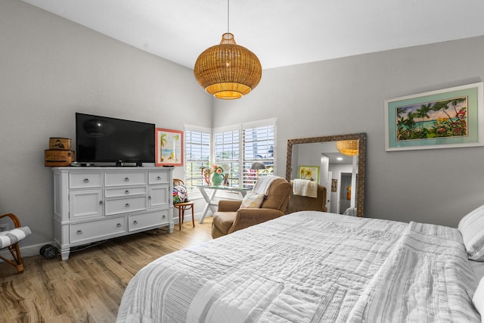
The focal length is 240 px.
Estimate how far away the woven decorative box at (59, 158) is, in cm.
287.1
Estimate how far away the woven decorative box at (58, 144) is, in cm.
290.0
